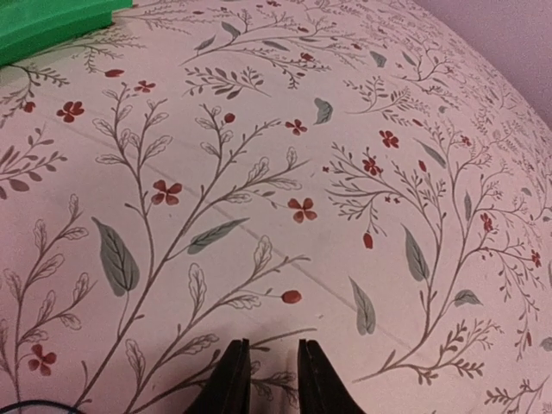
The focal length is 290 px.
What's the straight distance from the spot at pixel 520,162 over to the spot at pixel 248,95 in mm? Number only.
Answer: 309
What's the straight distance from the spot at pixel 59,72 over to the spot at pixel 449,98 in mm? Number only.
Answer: 347
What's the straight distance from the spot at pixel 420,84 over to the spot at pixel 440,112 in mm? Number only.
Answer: 40
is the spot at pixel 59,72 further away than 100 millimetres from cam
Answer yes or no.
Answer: yes
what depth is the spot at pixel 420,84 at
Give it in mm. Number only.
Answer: 253
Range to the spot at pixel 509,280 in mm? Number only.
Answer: 153
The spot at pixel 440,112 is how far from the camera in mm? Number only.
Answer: 235
